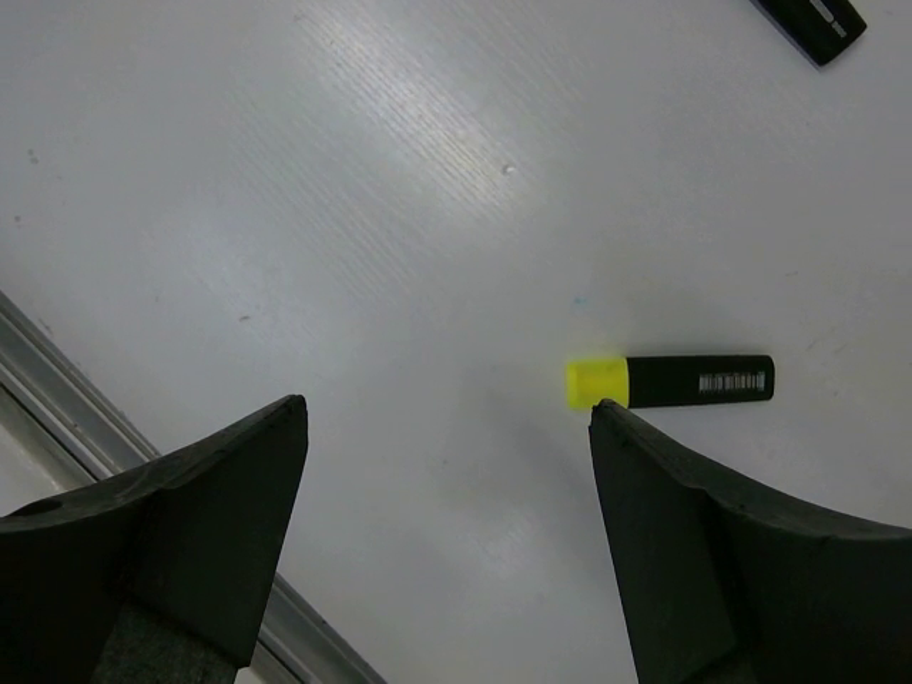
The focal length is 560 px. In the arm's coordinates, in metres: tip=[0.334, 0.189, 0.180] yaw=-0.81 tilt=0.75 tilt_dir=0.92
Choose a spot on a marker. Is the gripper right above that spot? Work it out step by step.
Marker: at (637, 381)
Spot straight below the gripper: (504, 334)
Gap right in the image ≈ 0.070 m
Gap up in the image ≈ -0.021 m
Image right, in the arm's axes = (cos(yaw), sin(yaw)) = (cos(-0.81), sin(-0.81)) = (0.689, -0.724)
Image up, in the arm's axes = (-sin(yaw), cos(yaw)) = (0.724, 0.689)
Move = gap right × image right + gap up × image up = 0.070 × (0.689, -0.724) + (-0.021) × (0.724, 0.689) = (0.033, -0.065) m
New position = tip + move = (0.334, 0.189) + (0.033, -0.065) = (0.367, 0.124) m
Length of the move = √(0.033² + (-0.065)²) = 0.073 m
Lined up (within 0.02 m)? 0.073 ≥ 0.02, so no
